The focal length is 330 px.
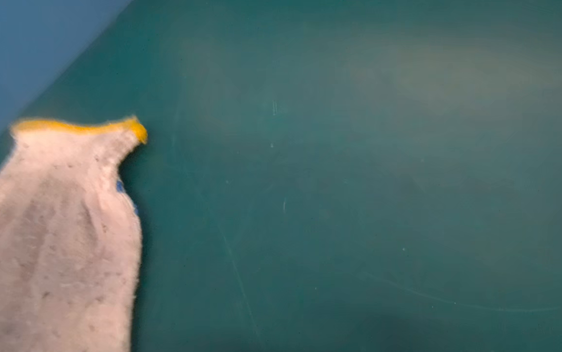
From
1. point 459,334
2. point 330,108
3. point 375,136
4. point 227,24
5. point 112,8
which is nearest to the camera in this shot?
point 459,334

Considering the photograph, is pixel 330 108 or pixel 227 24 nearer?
pixel 330 108

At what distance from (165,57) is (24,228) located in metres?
0.149

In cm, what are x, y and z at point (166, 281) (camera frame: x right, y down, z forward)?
(-5.2, 4.7, 15.9)

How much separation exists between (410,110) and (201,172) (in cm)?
13.3

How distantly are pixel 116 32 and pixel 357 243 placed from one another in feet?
0.881

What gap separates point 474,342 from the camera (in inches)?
4.68

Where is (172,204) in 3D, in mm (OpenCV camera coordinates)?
(-56, 15, 186)

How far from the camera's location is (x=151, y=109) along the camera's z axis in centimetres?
23.8

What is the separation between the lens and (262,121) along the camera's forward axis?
0.217 metres

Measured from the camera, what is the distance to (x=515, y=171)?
0.165m

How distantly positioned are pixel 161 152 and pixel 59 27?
209mm

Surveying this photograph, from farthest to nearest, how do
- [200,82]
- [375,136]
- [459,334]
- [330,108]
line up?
[200,82]
[330,108]
[375,136]
[459,334]

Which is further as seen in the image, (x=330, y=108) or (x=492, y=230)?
(x=330, y=108)

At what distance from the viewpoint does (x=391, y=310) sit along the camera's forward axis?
5.21 inches

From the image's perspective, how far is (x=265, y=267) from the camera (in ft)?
0.508

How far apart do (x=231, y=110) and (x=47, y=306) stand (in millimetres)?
136

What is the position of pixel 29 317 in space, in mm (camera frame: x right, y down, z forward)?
(-106, 57, 152)

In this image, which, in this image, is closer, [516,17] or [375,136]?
[375,136]

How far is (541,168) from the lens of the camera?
0.164 m

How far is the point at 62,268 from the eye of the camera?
16.6cm

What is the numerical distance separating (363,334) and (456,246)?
0.061m

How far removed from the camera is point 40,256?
16.9cm
